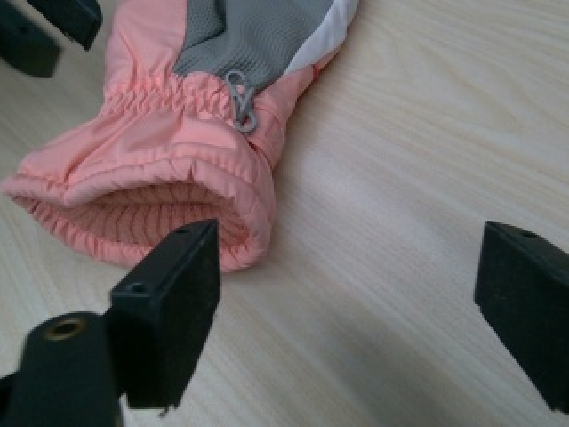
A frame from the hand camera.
[request] How far back from the lens is the spot at (226, 121)? Round it. Reply in plain English.
[reply] 6 inches or so.
[request] I want to know how far the spot at (116, 276) is from the camera. Round it. Reply in plain English.
[reply] 6 inches.
[request] how far away is the spot at (80, 244) from the camera in this shot
Round it. Reply in plain English.
[reply] Somewhere near 6 inches.
[request] Give the 3D distance separating the spot at (240, 36) and the spot at (523, 278). Round it. Reply in plain English.
[reply] approx 6 inches
[request] Compare the depth of the spot at (237, 283) and the spot at (425, 351). Which is farther? Reply in plain English.
[reply] The spot at (237, 283) lies farther out.
